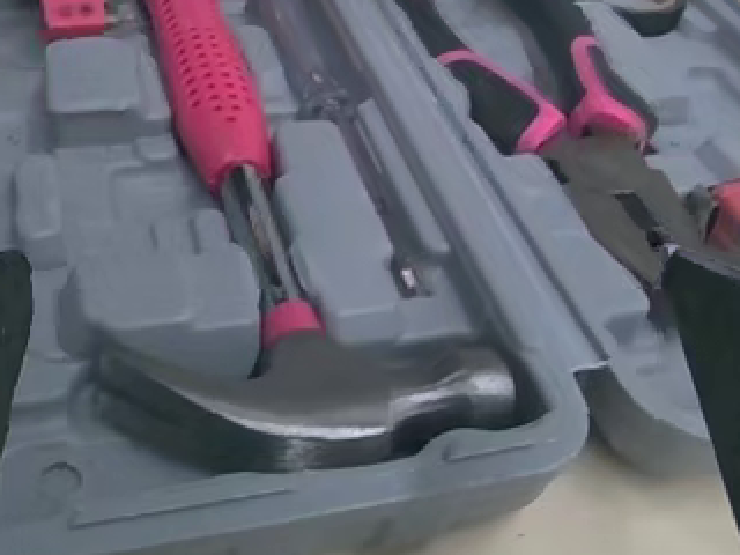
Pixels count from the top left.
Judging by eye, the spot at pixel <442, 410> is 6.4in from the camera.
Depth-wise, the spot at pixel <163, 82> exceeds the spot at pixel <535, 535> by 2.3in.
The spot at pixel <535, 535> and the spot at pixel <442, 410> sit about 1.0in from each other.
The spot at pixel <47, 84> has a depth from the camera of 8.0in.
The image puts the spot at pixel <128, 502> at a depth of 5.5in.
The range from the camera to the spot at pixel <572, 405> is 6.5in.
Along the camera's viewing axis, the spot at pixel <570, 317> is 7.2in out.
